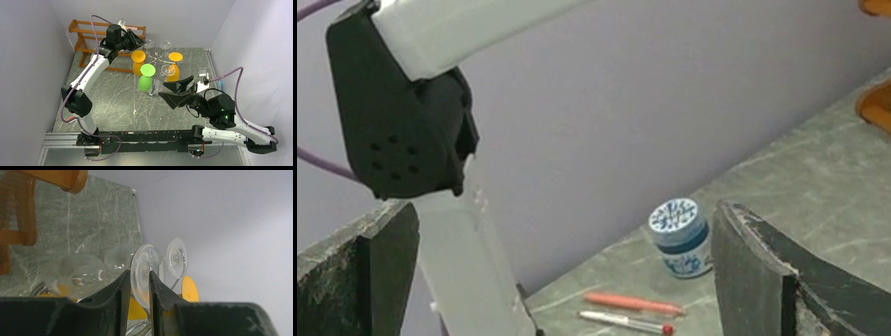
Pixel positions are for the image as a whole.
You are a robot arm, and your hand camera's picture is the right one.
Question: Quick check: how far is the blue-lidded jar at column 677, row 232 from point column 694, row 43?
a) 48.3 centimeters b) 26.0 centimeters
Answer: b

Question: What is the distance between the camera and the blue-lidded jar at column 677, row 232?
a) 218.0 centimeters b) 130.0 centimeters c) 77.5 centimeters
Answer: c

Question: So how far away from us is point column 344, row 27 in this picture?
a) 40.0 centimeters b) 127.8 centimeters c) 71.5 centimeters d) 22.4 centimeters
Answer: a

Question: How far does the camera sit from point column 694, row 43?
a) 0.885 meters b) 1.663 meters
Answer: a

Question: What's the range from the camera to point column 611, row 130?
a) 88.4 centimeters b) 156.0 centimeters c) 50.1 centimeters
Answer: a

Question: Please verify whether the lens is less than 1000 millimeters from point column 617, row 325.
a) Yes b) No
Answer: a

